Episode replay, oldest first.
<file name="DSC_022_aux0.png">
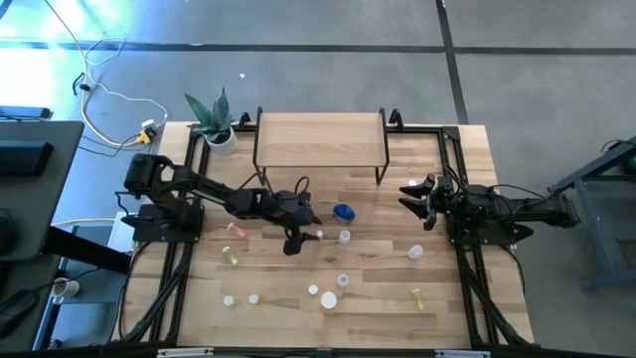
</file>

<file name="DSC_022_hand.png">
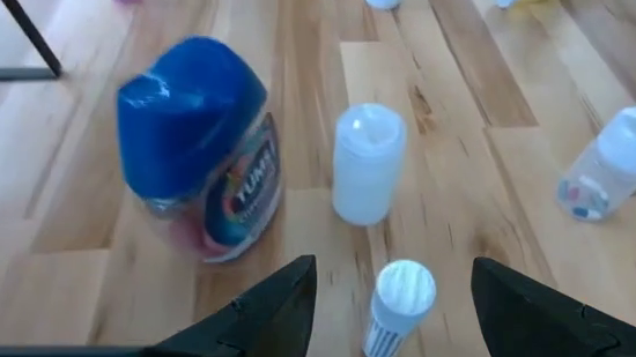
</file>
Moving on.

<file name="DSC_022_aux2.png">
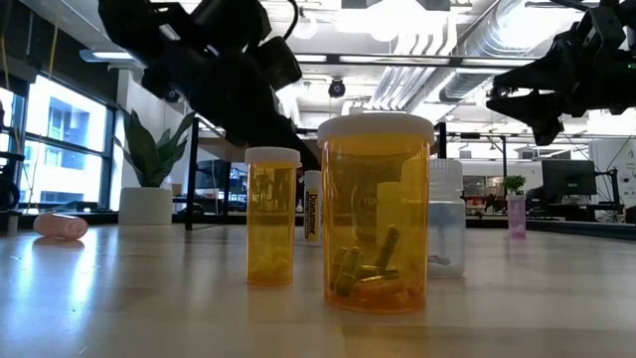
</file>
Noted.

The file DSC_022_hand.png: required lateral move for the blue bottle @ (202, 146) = left
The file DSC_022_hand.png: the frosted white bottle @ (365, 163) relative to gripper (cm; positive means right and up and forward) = (-1.1, 1.8, 6.7)
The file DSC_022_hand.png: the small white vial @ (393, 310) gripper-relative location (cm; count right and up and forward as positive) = (-0.3, -1.0, -0.3)
